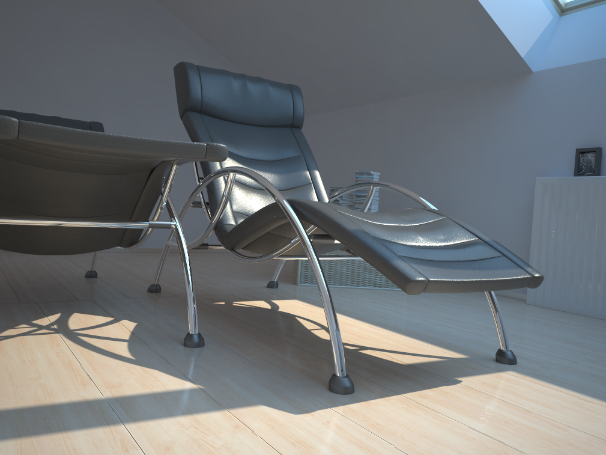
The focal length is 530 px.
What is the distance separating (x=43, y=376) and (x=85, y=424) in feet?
1.24

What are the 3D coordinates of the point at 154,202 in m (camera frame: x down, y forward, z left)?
(-0.11, 2.23, 0.62)

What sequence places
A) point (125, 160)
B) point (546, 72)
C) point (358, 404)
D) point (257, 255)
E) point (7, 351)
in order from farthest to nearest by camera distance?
point (257, 255) → point (546, 72) → point (7, 351) → point (125, 160) → point (358, 404)

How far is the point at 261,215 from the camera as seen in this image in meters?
2.02

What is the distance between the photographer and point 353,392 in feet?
4.99

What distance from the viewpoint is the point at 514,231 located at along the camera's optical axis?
11.8 ft

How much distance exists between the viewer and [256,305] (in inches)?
108

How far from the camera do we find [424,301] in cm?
322

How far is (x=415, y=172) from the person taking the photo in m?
4.37

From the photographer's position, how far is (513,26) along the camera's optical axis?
132 inches

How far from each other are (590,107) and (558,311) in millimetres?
1233

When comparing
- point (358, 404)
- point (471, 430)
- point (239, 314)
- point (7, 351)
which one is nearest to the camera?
point (471, 430)

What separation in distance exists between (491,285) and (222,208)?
114cm

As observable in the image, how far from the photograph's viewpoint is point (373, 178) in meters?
3.70

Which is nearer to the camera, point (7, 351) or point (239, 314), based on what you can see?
point (7, 351)

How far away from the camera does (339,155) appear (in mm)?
5238

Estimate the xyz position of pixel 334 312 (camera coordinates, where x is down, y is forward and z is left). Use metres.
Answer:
(0.25, 1.59, -0.09)

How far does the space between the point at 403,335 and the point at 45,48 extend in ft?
13.0

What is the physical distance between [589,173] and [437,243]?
5.95 ft

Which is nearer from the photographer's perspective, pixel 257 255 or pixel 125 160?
pixel 125 160

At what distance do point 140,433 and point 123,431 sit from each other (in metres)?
0.04

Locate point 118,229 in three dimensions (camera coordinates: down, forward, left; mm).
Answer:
(8, 2294, 797)

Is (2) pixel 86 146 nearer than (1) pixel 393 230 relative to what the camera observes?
Yes
